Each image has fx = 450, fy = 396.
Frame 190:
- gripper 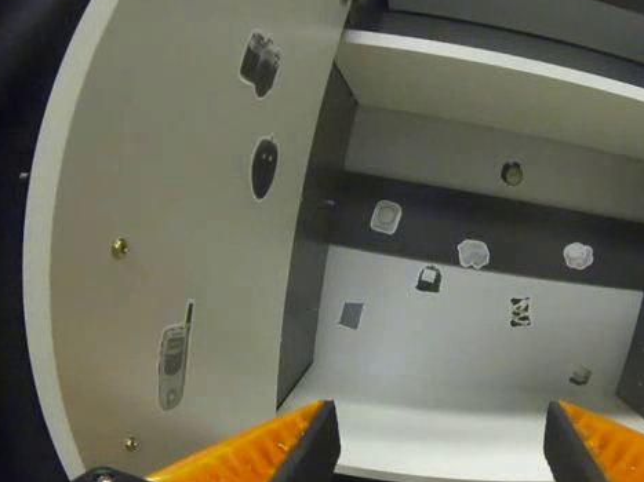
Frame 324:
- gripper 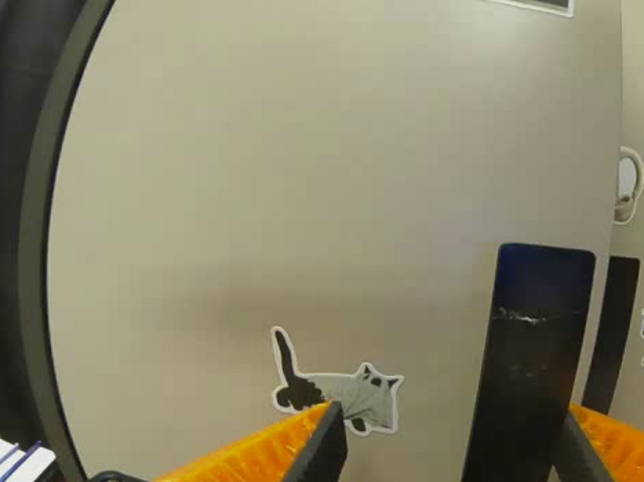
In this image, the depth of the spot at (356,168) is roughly 0.131 meters.
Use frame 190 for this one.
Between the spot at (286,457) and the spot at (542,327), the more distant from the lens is the spot at (542,327).
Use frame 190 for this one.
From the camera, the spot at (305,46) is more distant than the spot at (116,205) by 0.135 meters.
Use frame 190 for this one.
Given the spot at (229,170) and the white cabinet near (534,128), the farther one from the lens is the white cabinet near (534,128).
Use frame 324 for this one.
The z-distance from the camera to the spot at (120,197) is 0.146 meters.
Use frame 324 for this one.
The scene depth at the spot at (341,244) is 0.132 meters.
